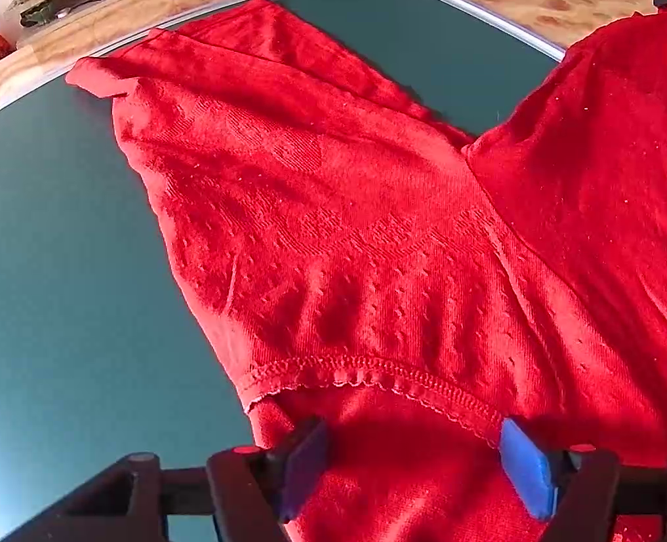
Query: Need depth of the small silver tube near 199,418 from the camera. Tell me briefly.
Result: No small silver tube in view, so I can't say.
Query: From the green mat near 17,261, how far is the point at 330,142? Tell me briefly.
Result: roughly 20.6 centimetres
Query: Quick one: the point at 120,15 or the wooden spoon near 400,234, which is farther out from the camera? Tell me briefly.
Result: I'd need a view that shows the wooden spoon, and this one doesn't.
